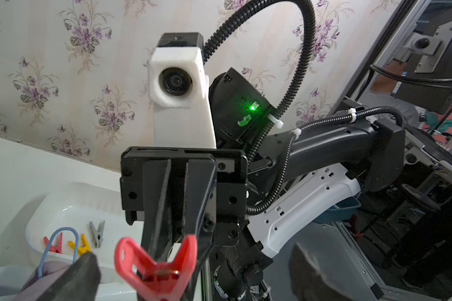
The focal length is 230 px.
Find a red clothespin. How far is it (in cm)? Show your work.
Pixel: (162, 284)
Edges: (120, 276), (192, 272)
Size in the image = √((192 − 120)² + (276 − 272)²) = 72 px
Actual size ≈ 2.9 cm
Distance from the camera = focal length × actual size / size in the image = 230 × 2.9 / 72 = 9.3 cm
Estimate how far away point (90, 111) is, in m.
0.666
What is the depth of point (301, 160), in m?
0.316
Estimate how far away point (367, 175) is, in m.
0.369
